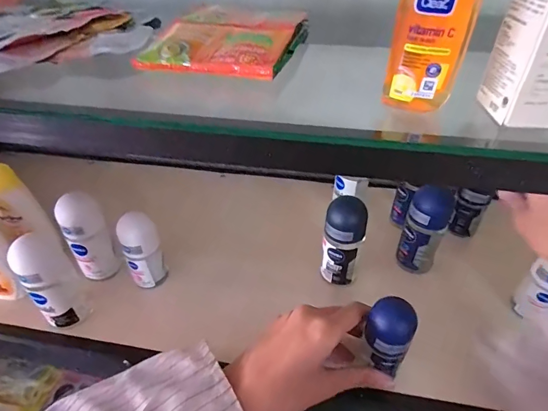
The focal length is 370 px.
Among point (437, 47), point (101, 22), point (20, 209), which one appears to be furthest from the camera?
point (20, 209)

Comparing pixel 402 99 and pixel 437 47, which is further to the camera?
pixel 402 99

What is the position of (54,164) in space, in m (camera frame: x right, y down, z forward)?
(-0.318, -0.059, 0.537)

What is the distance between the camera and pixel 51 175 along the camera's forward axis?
54.0 centimetres

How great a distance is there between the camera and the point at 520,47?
0.594 feet

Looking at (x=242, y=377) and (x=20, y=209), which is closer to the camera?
(x=242, y=377)

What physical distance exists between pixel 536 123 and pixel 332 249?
20.3cm

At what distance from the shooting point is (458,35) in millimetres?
183

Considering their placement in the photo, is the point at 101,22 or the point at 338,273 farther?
the point at 338,273

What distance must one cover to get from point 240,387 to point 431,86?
0.764 ft

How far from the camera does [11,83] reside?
26.1 centimetres

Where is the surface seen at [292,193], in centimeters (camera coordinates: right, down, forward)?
(3.6, -2.3, 71.4)

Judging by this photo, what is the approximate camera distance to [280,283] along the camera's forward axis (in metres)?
0.738

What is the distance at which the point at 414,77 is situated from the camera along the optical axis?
0.200 m

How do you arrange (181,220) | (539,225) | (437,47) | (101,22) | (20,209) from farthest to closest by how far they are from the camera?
(181,220) > (20,209) > (101,22) > (539,225) > (437,47)

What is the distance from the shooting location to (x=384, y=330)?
0.278 metres

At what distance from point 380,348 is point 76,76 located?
1.017 feet

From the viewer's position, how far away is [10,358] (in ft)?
2.069

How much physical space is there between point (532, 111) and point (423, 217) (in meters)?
0.179

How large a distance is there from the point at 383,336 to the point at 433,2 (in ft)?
0.719

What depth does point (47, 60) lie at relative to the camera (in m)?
0.259

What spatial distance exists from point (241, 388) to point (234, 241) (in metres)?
0.443

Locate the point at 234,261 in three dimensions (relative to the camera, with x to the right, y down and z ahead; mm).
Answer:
(-76, 106, 709)
